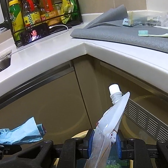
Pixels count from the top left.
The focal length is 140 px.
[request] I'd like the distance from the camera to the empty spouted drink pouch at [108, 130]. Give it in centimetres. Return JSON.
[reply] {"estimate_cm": 12.2}
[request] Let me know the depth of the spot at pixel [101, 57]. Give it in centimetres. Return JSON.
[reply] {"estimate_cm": 35.3}
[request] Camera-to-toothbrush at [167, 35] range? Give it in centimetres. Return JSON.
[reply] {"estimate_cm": 30.6}
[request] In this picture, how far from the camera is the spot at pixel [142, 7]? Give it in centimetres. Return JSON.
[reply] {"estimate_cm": 59.7}
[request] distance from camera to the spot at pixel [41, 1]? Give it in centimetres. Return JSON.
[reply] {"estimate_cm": 66.2}
